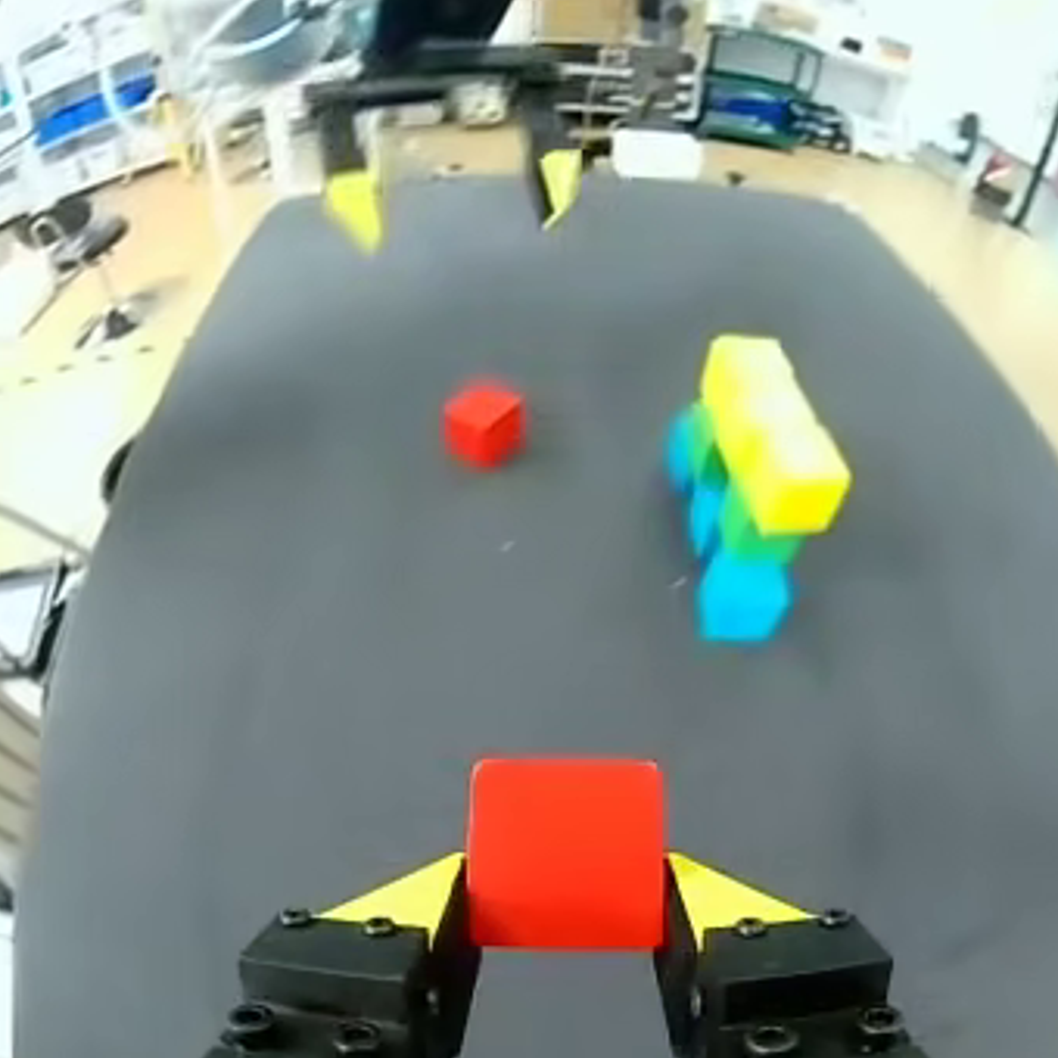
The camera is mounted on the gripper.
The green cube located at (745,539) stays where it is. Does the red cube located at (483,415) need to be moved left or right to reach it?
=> Right
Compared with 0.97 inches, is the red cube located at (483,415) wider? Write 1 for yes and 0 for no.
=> 1
